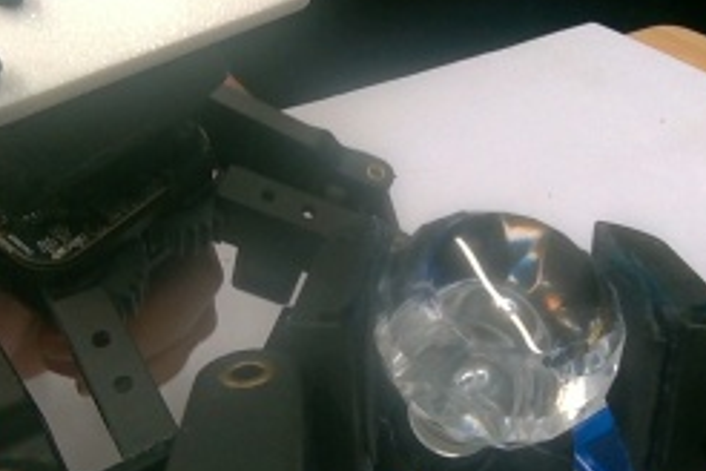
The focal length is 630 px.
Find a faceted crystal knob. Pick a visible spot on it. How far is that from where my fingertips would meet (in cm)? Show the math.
Where the fingertips would meet: pixel (487, 291), depth: about 11.2 cm
Faceted crystal knob: pixel (500, 328), depth: about 8.9 cm
Ahead = object depth - fingertip depth = 8.9 - 11.2 = -2.3 cm
Right of the fingertips: about 0.0 cm
Down from the fingertips: about 0.4 cm
Distance = sqrt(ahead^2 + right^2 + down^2) = sqrt((-2.3)^2 + 0.0^2 + 0.4^2) = 2.3 cm
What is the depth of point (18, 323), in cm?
12.7
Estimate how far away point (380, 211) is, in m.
0.172
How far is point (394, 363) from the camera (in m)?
0.090
